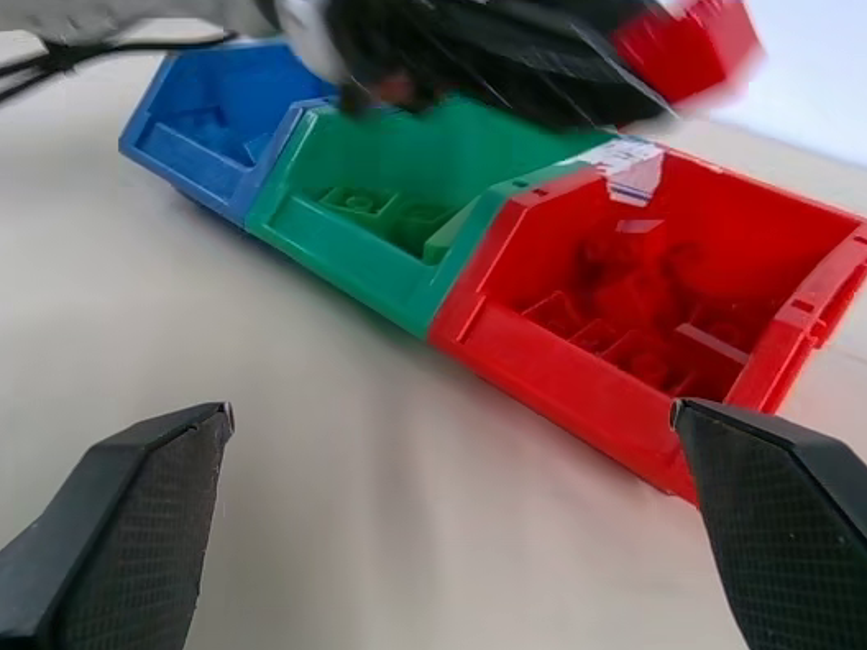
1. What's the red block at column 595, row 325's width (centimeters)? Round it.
12
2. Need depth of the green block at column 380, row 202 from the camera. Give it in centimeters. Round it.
33
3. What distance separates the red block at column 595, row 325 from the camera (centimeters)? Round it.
27
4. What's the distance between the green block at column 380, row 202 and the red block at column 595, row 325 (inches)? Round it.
5
